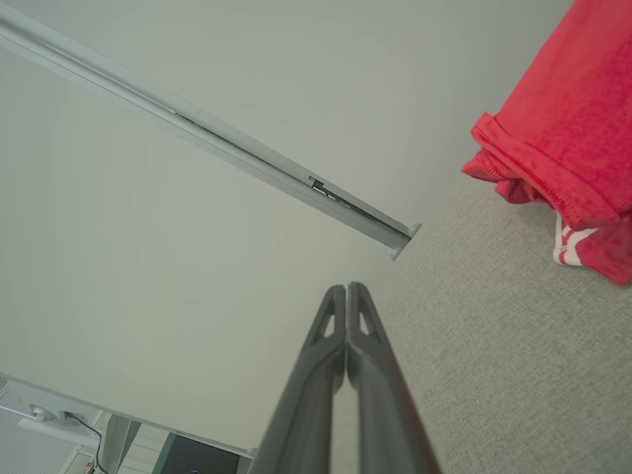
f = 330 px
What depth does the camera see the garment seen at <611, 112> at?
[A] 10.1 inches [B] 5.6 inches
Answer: [B] 5.6 inches
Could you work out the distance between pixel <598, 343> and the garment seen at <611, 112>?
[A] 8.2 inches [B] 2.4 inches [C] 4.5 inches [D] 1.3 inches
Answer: [C] 4.5 inches
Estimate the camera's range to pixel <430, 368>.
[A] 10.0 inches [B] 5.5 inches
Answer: [A] 10.0 inches
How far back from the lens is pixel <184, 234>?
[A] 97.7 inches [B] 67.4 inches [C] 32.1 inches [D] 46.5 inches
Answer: [C] 32.1 inches
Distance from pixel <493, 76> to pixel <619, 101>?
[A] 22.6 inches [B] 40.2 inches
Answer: [A] 22.6 inches
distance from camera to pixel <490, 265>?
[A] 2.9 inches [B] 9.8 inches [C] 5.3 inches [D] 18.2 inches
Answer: [B] 9.8 inches
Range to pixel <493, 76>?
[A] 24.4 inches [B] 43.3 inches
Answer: [A] 24.4 inches
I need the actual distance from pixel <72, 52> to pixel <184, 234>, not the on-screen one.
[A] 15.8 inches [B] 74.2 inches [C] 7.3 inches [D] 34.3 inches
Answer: [A] 15.8 inches
